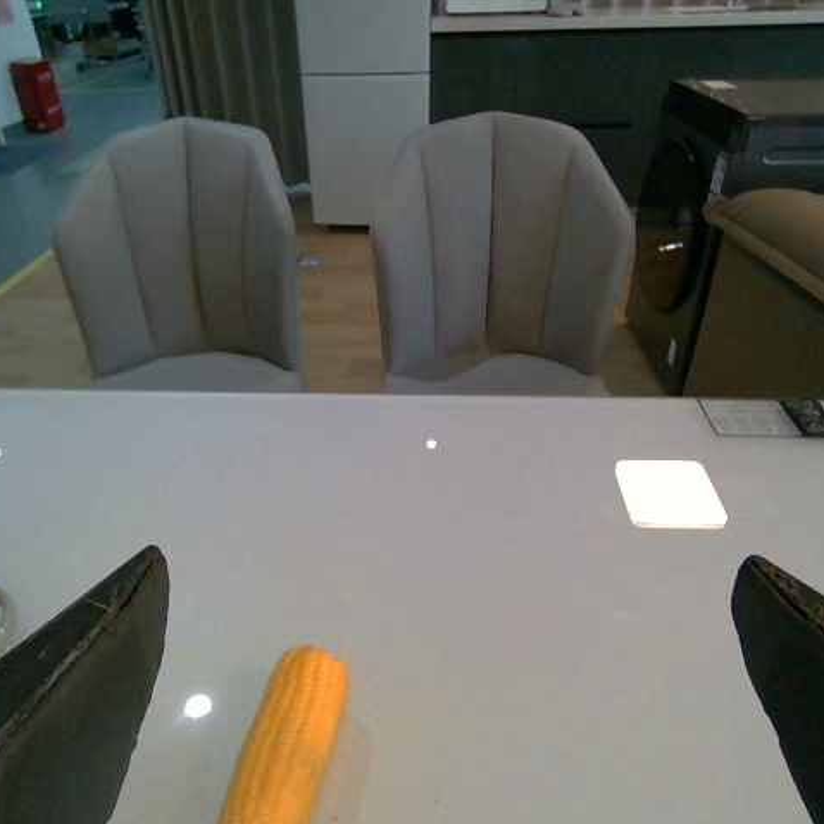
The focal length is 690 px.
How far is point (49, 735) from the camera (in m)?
0.071
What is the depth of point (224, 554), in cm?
59.2
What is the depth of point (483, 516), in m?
0.631
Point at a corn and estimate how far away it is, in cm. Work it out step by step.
Pixel: (292, 736)
Edges: (249, 731), (328, 756)
Size in the image = √((328 − 249)² + (756 − 731)²) = 83 px
True size ≈ 4.8 cm
Distance from the camera = focal length × true size / size in the image = 690 × 4.8 / 83 = 39.9 cm
